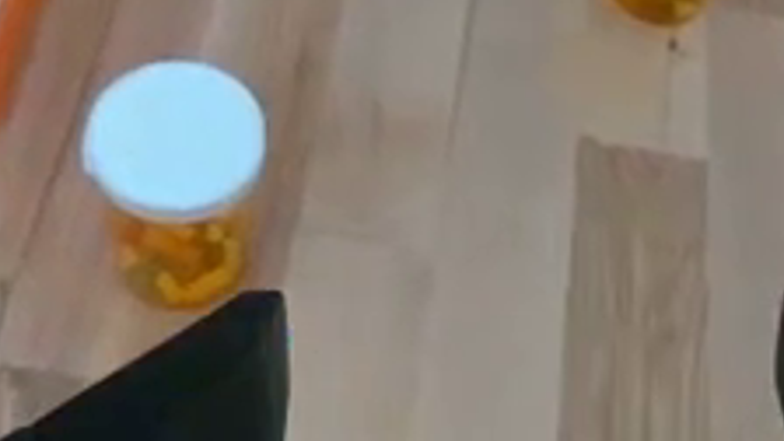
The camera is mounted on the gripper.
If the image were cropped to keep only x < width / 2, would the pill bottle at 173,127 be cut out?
no
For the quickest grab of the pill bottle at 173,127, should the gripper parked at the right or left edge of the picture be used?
left
